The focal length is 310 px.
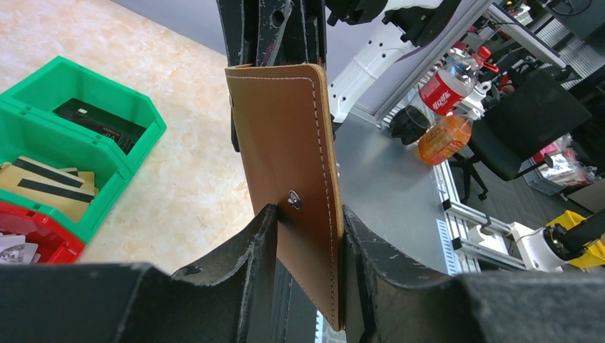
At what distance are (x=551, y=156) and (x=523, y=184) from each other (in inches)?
20.08

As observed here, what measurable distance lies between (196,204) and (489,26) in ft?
3.290

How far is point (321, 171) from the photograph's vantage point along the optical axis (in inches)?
4.47

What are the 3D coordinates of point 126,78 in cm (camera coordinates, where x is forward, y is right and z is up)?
(61.5, -36.4, 18.8)

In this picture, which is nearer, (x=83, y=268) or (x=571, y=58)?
(x=83, y=268)

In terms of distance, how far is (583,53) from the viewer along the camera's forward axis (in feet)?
12.496

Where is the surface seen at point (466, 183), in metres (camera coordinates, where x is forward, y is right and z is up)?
(2.562, 1.332, -0.099)

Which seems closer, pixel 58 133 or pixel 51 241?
pixel 51 241

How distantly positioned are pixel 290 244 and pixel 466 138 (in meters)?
0.884

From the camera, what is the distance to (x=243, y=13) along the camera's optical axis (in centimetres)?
18.6

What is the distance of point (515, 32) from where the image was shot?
91.3cm

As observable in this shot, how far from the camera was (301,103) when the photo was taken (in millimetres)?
109

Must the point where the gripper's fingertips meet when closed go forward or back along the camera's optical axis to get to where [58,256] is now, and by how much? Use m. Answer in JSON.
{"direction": "forward", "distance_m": 0.214}

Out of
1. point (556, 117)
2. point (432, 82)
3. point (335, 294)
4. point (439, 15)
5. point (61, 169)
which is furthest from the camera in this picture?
point (556, 117)

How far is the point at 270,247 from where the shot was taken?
11.4 cm

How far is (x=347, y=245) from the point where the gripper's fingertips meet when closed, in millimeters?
48

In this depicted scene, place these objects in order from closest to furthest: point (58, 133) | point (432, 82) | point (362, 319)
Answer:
point (362, 319)
point (58, 133)
point (432, 82)

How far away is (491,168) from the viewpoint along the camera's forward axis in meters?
2.244

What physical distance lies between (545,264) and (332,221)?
1.023 metres

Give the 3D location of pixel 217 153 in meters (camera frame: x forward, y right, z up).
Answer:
(0.618, -0.181, 0.036)

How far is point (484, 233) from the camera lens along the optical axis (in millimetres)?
890

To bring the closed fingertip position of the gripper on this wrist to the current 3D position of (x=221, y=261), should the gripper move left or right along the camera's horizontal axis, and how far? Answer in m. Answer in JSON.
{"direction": "left", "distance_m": 0.022}

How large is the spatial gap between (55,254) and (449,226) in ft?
2.782

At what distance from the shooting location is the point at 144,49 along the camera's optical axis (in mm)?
684

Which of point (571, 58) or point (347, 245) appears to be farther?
point (571, 58)

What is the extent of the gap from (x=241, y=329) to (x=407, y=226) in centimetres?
75.3

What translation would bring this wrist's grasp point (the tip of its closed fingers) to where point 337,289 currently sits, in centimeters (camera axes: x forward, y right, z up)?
(-2.4, 1.2, -2.9)
